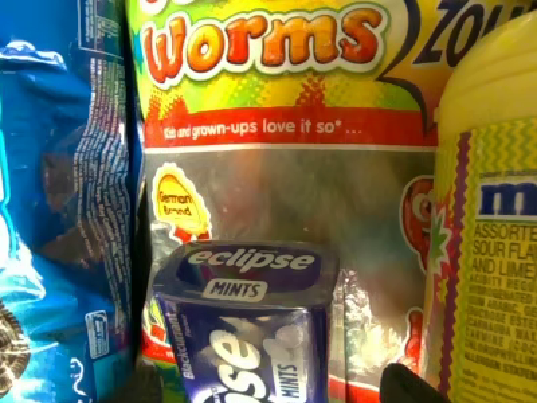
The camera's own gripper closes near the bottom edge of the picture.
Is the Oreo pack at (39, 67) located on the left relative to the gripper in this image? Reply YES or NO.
YES

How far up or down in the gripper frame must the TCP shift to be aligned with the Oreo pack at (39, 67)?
Up by 2.6 inches

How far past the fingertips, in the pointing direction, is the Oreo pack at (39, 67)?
1.8 inches

